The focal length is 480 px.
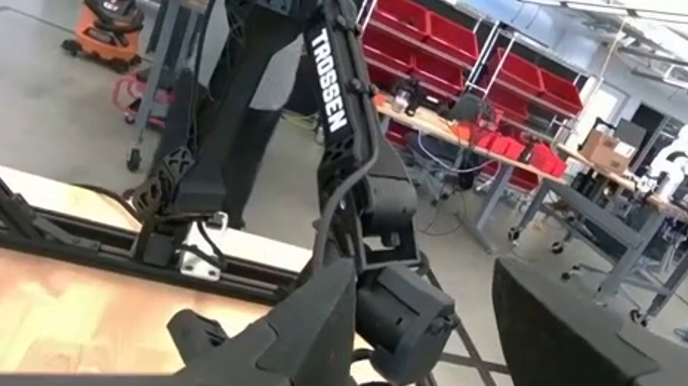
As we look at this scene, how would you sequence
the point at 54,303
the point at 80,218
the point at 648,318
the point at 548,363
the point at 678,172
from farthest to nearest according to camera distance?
the point at 648,318 > the point at 678,172 > the point at 80,218 > the point at 54,303 > the point at 548,363

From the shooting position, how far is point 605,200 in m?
3.501

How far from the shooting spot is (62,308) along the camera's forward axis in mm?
523

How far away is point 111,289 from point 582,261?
13.842ft

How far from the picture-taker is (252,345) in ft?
0.216

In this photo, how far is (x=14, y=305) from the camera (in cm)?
50.2

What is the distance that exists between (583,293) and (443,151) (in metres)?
1.503

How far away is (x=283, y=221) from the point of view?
282.5 cm

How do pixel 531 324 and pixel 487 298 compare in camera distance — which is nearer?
pixel 531 324

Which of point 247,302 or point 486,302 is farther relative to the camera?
point 486,302

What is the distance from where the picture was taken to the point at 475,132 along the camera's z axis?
128.83 inches

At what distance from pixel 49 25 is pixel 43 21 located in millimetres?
103

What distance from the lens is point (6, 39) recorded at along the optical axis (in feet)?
11.809

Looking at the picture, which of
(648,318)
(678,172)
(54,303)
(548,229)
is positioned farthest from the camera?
(548,229)

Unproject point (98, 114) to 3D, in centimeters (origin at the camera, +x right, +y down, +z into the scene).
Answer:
(-152.4, -48.9, 305.8)

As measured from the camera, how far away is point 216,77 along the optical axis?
0.520 m

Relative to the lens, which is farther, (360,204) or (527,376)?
(360,204)

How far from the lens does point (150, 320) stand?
555 mm

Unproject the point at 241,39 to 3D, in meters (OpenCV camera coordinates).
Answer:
(-0.101, -0.154, 0.485)

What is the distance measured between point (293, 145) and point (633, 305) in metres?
2.985

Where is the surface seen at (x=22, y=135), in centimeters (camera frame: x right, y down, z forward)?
(-161.6, -29.1, 249.6)

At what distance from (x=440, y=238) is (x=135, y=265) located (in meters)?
3.004

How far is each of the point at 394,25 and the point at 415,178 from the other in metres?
1.323
